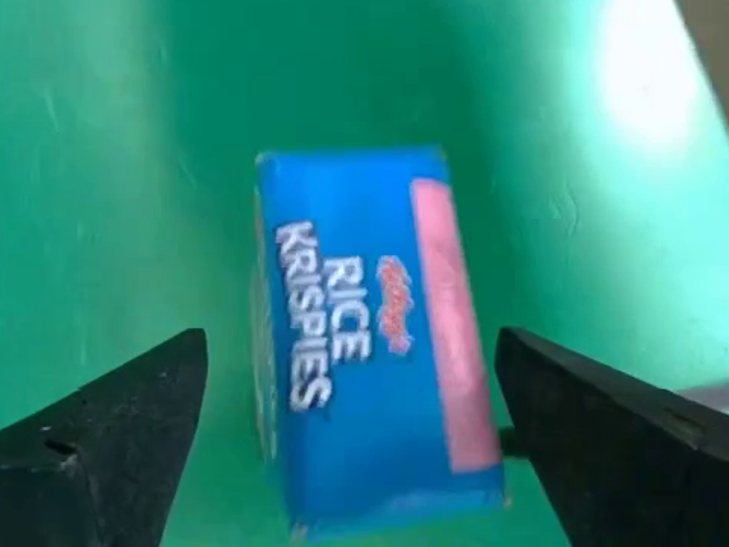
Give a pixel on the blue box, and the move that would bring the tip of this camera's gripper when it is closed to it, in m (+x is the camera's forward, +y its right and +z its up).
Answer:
(366, 321), offset (-0.019, 0.001, 0.010)

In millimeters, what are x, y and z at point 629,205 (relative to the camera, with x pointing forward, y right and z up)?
(266, 134, 35)

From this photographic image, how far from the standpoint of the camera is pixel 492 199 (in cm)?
25.0

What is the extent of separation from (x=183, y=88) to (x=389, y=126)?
10.3 centimetres

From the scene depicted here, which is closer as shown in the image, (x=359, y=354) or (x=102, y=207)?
(x=359, y=354)

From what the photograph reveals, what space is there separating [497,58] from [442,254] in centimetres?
22.0

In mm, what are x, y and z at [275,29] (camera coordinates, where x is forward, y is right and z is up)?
(253, -47, 127)

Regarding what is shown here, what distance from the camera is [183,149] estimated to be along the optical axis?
8.80 inches

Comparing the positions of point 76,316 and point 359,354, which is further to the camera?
point 76,316

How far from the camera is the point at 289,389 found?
0.087 m

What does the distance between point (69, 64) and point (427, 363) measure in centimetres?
23.4

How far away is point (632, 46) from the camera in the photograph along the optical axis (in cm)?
29.9

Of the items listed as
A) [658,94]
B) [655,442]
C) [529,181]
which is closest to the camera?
[655,442]

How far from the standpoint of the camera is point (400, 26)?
0.270m

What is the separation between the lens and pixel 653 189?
27.2 cm

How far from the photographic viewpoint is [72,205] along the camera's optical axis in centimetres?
20.5

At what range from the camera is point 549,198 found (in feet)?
0.847

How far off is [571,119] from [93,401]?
27.4cm
